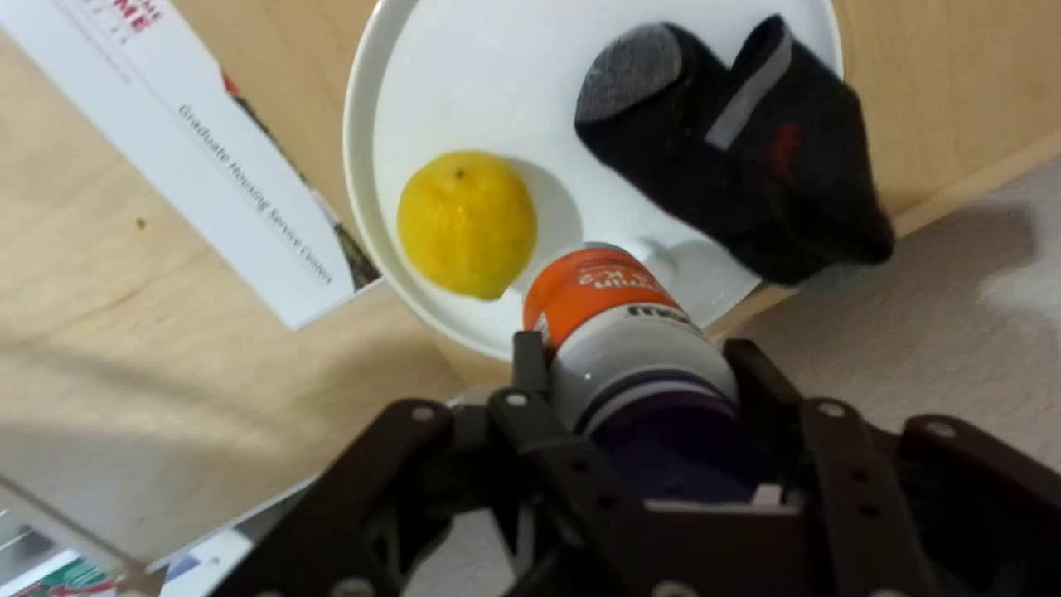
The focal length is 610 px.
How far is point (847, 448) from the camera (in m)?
0.10
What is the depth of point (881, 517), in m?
0.09
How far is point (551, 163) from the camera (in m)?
0.32
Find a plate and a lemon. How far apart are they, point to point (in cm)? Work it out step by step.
Plate: at (469, 65), depth ≈ 29.2 cm
Lemon: at (466, 210), depth ≈ 26.8 cm
Offset across the image ≈ 7.3 cm
Depth offset = 29.2 - 26.8 = 2.4 cm
Distance = √(offset across the image² + depth offset²) = √(7.3² + 2.4²) = 7.7 cm
